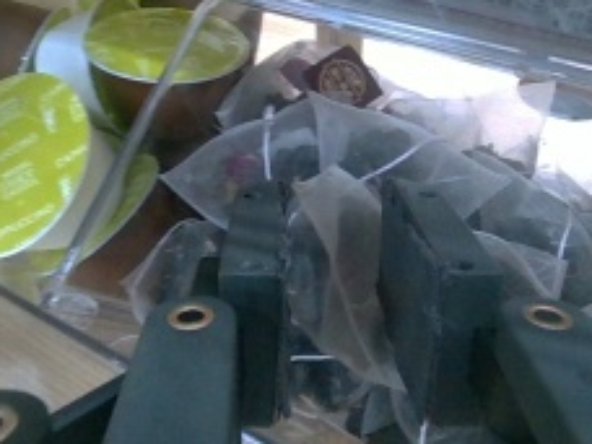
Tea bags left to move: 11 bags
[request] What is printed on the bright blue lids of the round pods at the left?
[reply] The lids are not blue; they are yellow-green with pale printing on them.
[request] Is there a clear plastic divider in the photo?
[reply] Yes, a clear plastic divider runs between the two groups of items.
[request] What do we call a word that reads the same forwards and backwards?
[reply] A word that reads the same in both directions is called a palindrome.
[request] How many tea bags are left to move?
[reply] 11 bags
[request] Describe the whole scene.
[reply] A dark gripper with two jaws reaches into a clear container holding a pile of translucent mesh tea bags. To the left, behind a clear divider, are round pods with yellow-green lids. A light wood surface shows at the lower left.
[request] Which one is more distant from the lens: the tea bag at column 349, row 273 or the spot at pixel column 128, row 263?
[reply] The spot at pixel column 128, row 263
